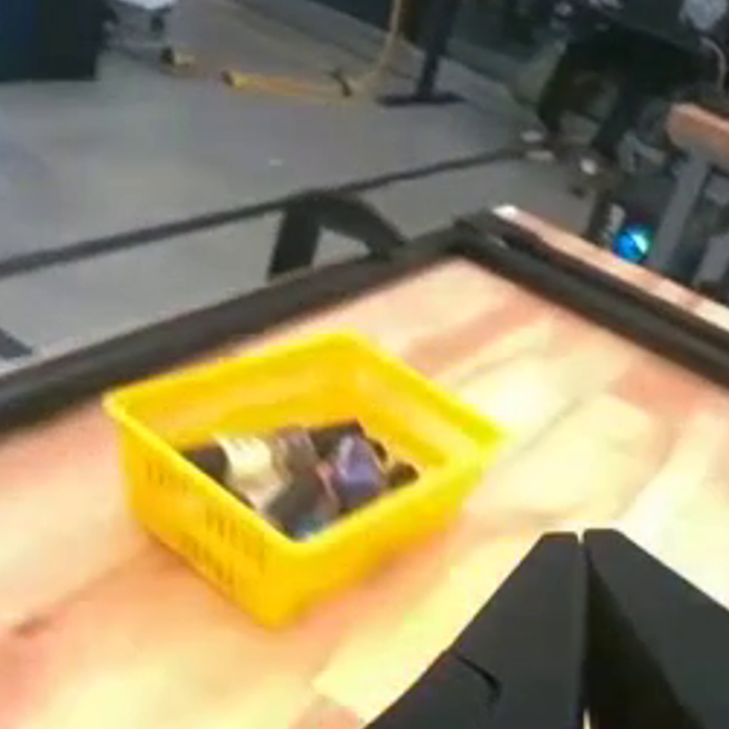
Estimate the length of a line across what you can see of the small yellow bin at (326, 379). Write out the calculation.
True size ~ 16.5 cm
Edge pixels: (140, 521), (494, 425)
Size in the image = sqrt((494 - 140)**2 + (521 - 425)**2) = 367 px
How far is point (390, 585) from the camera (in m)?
0.427
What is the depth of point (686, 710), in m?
0.066
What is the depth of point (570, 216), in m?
3.804
